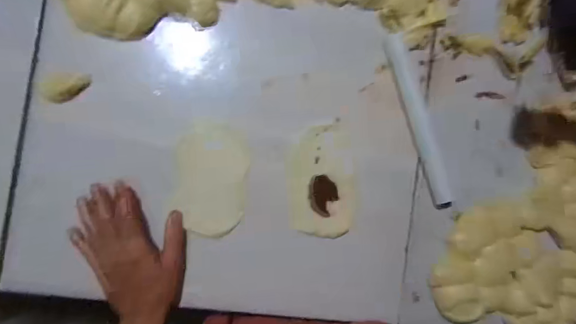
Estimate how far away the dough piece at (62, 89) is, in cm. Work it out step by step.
Edges: (39, 86), (89, 86)
True size ≈ 6.2 cm
Apparent size = 89 - 39 = 50 px
Focal length ≈ 320 px
Distance from the camera = focal length × true size / apparent size = 320 × 6.2 / 50 = 39.7 cm
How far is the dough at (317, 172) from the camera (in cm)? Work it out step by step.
Edges: (318, 124), (327, 238)
True size ≈ 14.9 cm
Apparent size = √((327 - 318)² + (238 - 124)²) = 114 px
Distance from the camera = focal length × true size / apparent size = 320 × 14.9 / 114 = 41.8 cm
